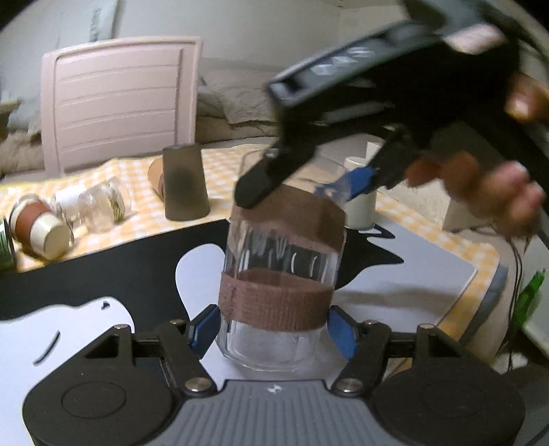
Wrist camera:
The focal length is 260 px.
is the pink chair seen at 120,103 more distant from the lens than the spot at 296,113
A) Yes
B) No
A

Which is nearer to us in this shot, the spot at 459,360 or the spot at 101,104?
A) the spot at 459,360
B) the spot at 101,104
A

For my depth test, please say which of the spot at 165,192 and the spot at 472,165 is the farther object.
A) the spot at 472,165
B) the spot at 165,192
B

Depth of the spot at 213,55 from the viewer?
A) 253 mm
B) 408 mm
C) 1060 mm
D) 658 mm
C

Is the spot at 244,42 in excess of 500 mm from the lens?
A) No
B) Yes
B

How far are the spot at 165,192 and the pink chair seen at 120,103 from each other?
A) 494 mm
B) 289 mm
A

